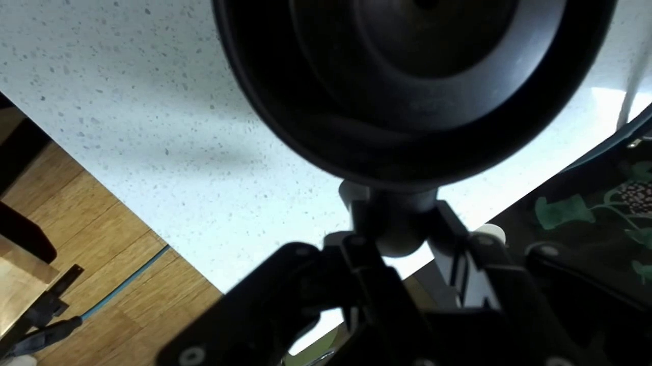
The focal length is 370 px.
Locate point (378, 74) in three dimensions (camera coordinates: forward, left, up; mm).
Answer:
(101, -13, 30)

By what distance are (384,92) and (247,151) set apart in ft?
0.70

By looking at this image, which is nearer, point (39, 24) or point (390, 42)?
point (390, 42)

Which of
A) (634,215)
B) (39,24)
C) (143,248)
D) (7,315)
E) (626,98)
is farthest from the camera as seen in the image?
(143,248)

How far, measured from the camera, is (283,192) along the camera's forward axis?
12.44 inches

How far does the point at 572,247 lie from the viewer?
2.579 feet

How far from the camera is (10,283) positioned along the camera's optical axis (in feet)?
1.43

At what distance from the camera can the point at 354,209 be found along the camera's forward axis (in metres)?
0.16

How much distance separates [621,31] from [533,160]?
0.12 metres

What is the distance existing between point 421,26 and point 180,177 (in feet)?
0.82

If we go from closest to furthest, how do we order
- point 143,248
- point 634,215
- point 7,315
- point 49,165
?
point 7,315
point 634,215
point 49,165
point 143,248

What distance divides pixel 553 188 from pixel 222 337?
76.8 centimetres

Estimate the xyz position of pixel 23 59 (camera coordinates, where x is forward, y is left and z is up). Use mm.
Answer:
(258, 210, 87)

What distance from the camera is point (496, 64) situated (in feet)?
0.33

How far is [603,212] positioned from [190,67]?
720mm

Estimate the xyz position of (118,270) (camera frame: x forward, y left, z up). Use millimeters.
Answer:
(1331, 747, -307)

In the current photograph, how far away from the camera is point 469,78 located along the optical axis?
0.329 ft

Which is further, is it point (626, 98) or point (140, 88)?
point (626, 98)

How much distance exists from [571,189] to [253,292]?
0.75 meters

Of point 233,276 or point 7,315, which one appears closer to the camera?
point 233,276

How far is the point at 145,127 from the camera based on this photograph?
0.28 meters

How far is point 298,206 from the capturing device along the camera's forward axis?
1.056 ft

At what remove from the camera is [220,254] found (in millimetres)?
328
